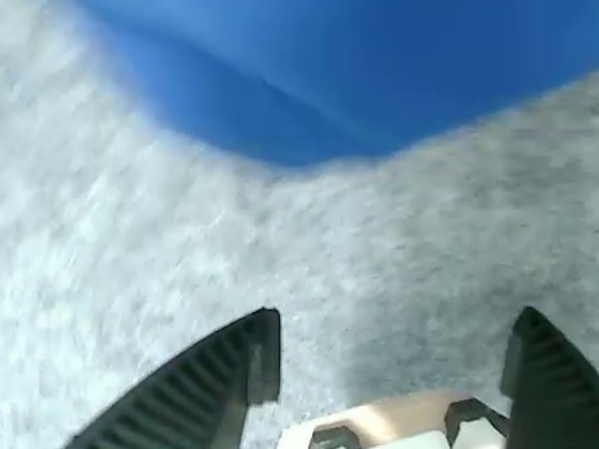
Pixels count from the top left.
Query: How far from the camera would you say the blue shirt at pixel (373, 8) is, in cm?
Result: Approx. 17.8 cm.
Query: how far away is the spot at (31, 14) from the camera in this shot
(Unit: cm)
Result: Approx. 18.4 cm.
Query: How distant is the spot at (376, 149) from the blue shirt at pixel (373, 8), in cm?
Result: Approx. 4.3 cm.
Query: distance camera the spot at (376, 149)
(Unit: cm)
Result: Approx. 19.6 cm.
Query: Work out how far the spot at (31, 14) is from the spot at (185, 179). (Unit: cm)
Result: Approx. 6.7 cm.
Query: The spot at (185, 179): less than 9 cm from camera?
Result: No.
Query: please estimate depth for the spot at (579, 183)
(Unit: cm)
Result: Approx. 19.9 cm.
